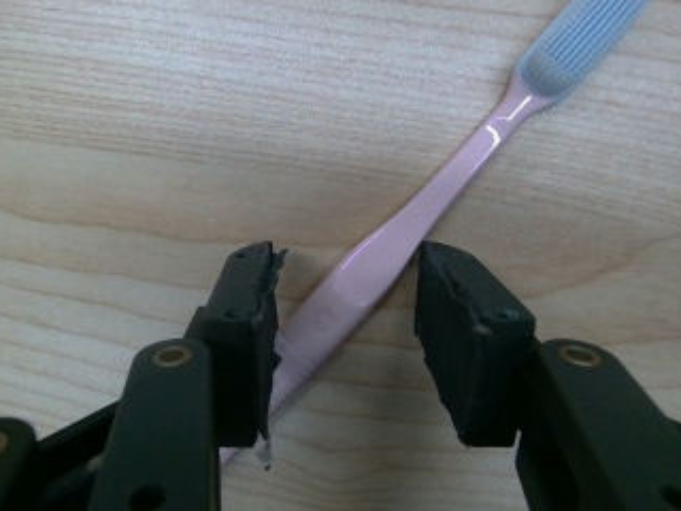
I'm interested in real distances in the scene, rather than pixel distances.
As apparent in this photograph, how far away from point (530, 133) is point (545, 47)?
0.017 m

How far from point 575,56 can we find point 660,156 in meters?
0.029

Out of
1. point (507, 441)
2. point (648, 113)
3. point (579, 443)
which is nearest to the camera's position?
point (579, 443)

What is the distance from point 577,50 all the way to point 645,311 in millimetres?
59

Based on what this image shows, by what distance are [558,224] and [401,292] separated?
1.49 inches

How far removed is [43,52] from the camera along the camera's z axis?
0.105 metres

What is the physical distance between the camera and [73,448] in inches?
2.44

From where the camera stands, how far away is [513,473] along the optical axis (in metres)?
0.117

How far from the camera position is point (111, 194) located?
11.0cm

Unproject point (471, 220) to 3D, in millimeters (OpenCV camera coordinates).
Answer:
(29, -8, 107)

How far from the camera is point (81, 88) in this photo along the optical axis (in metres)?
0.106

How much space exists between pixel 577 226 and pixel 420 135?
40mm

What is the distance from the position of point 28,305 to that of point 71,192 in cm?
3.3

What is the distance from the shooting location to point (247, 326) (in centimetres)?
6.8

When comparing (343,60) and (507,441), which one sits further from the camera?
(343,60)

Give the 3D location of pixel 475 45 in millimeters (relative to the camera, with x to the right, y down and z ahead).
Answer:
(29, -45, 101)

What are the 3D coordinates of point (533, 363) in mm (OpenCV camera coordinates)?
(29, 16, 71)

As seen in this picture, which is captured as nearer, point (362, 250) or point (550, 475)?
point (550, 475)

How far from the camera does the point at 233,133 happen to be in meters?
0.106

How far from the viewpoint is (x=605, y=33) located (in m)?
0.097

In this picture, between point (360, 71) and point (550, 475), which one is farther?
point (360, 71)

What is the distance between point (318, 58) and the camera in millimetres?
103

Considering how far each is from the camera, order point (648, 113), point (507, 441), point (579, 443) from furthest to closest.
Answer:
point (648, 113) → point (507, 441) → point (579, 443)
